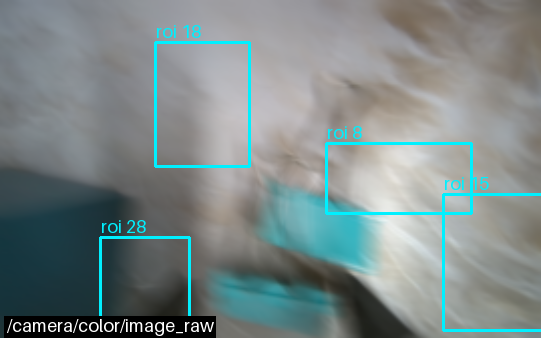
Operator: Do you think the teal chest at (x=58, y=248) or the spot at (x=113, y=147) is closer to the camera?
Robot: the teal chest at (x=58, y=248)
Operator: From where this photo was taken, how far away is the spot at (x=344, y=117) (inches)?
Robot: 3.7 inches
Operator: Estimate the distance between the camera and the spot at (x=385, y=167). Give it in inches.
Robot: 3.7 inches
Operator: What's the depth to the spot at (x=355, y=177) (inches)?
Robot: 3.8 inches
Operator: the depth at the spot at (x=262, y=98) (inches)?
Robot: 3.9 inches
